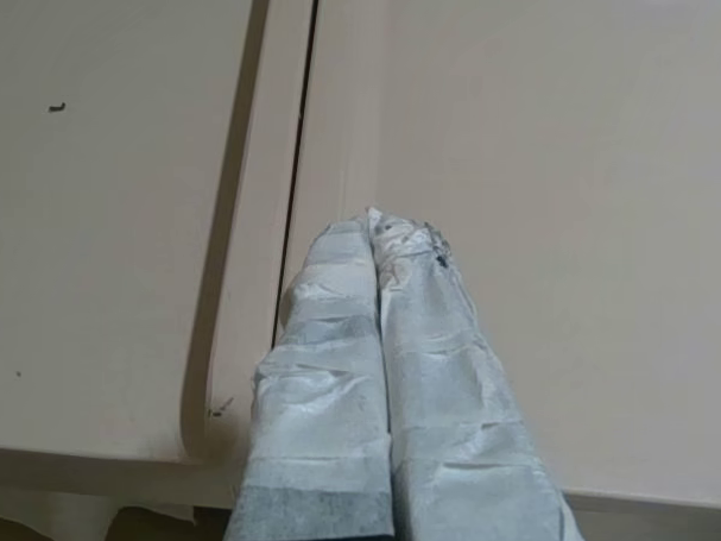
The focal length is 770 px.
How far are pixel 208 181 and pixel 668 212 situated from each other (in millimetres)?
170

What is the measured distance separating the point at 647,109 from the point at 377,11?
116mm

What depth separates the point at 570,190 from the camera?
11.31 inches

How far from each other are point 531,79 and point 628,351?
11.7 centimetres

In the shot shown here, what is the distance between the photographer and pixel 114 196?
0.276 m

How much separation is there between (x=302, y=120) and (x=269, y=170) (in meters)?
0.028

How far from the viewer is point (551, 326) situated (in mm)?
262

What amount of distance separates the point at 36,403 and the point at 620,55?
0.854ft

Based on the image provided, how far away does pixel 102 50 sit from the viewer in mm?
309

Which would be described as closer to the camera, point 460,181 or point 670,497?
point 670,497

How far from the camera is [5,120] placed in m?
0.291

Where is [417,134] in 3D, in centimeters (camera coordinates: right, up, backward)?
(2.1, 5.2, -29.5)

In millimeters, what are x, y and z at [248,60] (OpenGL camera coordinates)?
(-46, 85, -306)

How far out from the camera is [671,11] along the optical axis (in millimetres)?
329

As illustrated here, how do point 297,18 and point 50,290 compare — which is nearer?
point 50,290

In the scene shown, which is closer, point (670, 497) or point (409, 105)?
point (670, 497)

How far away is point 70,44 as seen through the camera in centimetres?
31.1

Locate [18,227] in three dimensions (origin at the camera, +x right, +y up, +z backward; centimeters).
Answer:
(-12.5, 1.6, -26.9)

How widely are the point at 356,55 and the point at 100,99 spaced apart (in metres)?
0.104

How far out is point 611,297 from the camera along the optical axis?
10.56 inches

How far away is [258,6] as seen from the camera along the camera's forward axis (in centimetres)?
31.9
